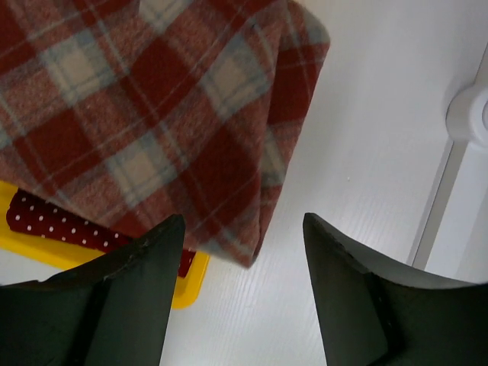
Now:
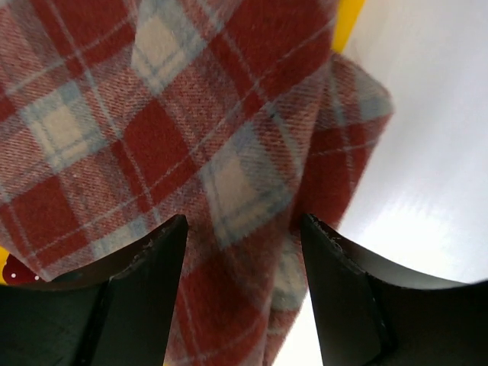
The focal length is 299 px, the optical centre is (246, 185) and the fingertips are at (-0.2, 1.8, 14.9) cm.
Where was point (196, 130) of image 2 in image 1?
[194, 54]
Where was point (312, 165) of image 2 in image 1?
[279, 74]
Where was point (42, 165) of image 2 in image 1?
[57, 100]
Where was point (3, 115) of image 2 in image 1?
[23, 58]
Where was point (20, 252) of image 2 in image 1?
[36, 178]
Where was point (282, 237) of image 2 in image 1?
[266, 117]
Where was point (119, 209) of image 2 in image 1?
[129, 129]
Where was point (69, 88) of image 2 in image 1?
[84, 34]
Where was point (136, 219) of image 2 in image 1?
[146, 133]
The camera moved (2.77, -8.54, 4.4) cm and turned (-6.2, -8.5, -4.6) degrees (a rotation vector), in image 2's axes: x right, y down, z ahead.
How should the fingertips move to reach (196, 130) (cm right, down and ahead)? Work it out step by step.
In image 1: (194, 54)
Lens distortion: small
Without the rotation = (194, 54) rotated by (6.2, 8.5, 4.6) degrees = (250, 13)
Shift in y = 13 - 130 = -117 px
Pixels from centre = 13 - 185 = -172 px
Depth = (focal length × move down - pixels from centre × move ahead) / shift = (299 × (-8.54) - (-172) × 4.4) / (-117) = (-2553.46 - (-756.8)) / (-117) = -1796.66 / (-117) = 15.4 cm
Right of the camera = (x - centre x) × depth / focal length = (196 - 246) × 15.4 / 299 = -2.6 cm
Down from the camera = (y - centre y) × depth / focal length = (130 - 185) × 15.4 / 299 = -2.8 cm
Offset = (right, down, depth) - fingertips = (-2.6, -2.8, 15.4) - (-0.2, 1.8, 14.9) = (-2.4, -4.6, 0.5) cm
Between the fingers? no
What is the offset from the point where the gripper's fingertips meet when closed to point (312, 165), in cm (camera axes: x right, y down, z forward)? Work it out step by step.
In image 1: (279, 74)
Lens distortion: small
Without the rotation = (279, 74) rotated by (6.2, 8.5, 4.6) degrees = (339, 36)
Shift in y = 36 - 165 = -129 px
Pixels from centre = 36 - 185 = -149 px
Depth = (focal length × move down - pixels from centre × move ahead) / shift = (299 × (-8.54) - (-149) × 4.4) / (-129) = (-2553.46 - (-655.6)) / (-129) = -1897.86 / (-129) = 14.7 cm
Right of the camera = (x - centre x) × depth / focal length = (312 - 246) × 14.7 / 299 = 3.2 cm
Down from the camera = (y - centre y) × depth / focal length = (165 - 185) × 14.7 / 299 = -1.0 cm
Offset = (right, down, depth) - fingertips = (3.2, -1.0, 14.7) - (-0.2, 1.8, 14.9) = (3.4, -2.8, -0.2) cm
Between the fingers? no
